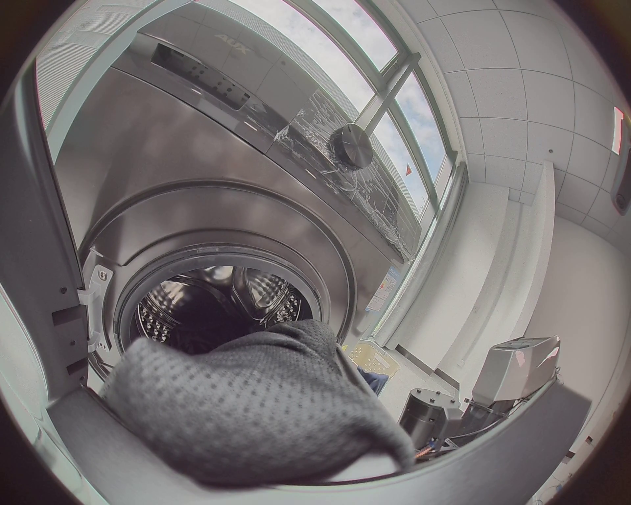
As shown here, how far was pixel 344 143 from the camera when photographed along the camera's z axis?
176 mm

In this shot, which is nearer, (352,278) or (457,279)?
(352,278)

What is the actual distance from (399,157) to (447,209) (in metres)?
1.19

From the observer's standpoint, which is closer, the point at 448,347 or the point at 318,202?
the point at 318,202

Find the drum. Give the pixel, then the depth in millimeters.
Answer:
(217, 306), 467 millimeters

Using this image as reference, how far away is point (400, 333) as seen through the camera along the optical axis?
1.91m

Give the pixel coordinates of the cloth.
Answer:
[257, 400]

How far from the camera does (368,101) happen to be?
3.282 feet

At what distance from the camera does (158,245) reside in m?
0.13

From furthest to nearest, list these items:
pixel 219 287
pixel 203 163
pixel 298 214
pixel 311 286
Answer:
pixel 219 287
pixel 311 286
pixel 298 214
pixel 203 163

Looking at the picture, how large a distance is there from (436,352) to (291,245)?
7.811 feet

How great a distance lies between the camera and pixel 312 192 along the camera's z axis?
193 millimetres

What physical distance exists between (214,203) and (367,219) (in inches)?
8.10

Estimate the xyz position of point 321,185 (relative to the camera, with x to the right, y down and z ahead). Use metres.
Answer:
(0.008, -0.078, 0.194)

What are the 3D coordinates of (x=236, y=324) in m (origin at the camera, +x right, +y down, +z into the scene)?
(-0.236, 0.219, 0.462)

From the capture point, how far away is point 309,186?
0.19m

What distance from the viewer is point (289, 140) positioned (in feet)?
0.51

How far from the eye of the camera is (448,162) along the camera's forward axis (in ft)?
6.17

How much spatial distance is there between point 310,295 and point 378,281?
0.514ft
